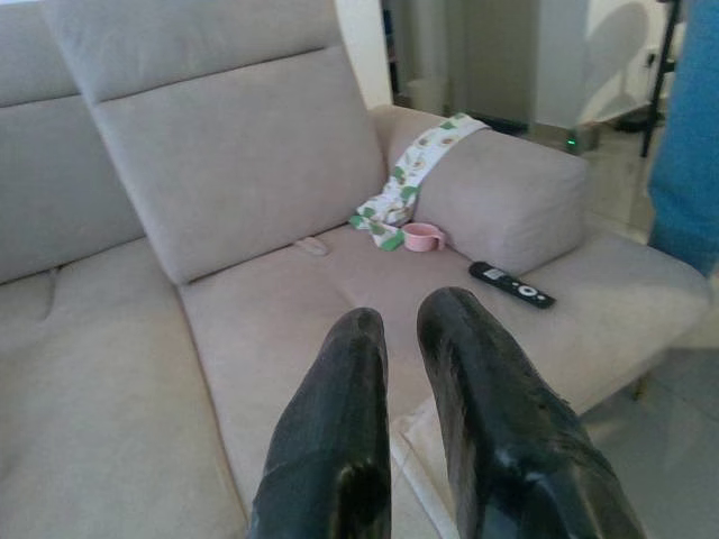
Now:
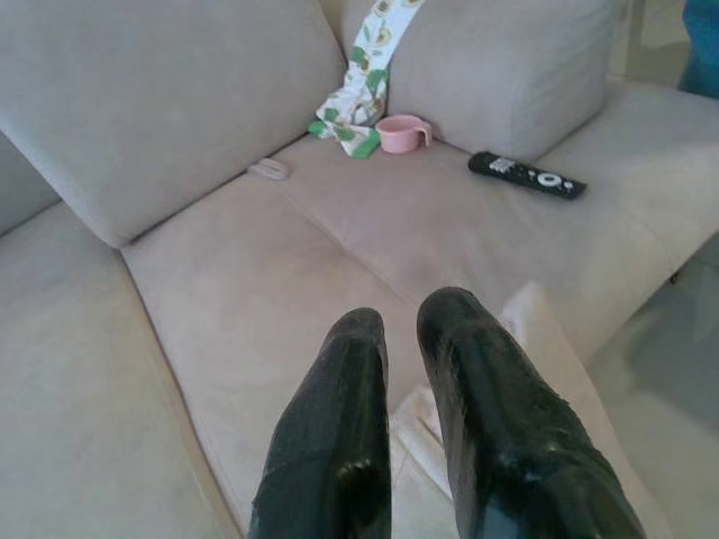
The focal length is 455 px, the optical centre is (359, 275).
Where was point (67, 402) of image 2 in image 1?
[122, 394]
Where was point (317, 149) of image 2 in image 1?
[353, 237]
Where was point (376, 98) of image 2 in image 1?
[406, 207]
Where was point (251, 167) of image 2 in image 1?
[297, 242]
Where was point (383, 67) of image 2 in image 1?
[415, 186]
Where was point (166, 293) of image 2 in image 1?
[213, 326]
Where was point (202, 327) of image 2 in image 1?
[239, 356]
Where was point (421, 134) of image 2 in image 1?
[437, 240]
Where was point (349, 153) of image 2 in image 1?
[378, 244]
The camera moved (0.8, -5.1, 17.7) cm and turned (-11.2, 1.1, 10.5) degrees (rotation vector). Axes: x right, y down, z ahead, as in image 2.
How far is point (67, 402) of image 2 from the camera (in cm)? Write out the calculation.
Match in image 1: (122, 394)
Lens distortion: small
With the camera's turn undone = (122, 394) rotated by (11.2, -1.1, -10.5) degrees = (138, 344)
Disparity in x = 138 − 67 = 71 px
Pixels from centre = 138 − 359 = -221 px
Depth = (focal length × move right − pixels from centre × move ahead) ÷ disparity = (455 × 0.8 − (-221) × 17.7) ÷ 71 = (364 − (-3911.7)) ÷ 71 = 4275.7 ÷ 71 = 60.2 cm
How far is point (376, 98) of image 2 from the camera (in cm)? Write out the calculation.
Match in image 1: (406, 207)
Lens distortion: small
With the camera's turn undone = (406, 207) rotated by (11.2, -1.1, -10.5) degrees = (377, 106)
Disparity in y = 106 − 98 = 8 px, too small to triangulate
Depth by eye ≈ 83.8 cm
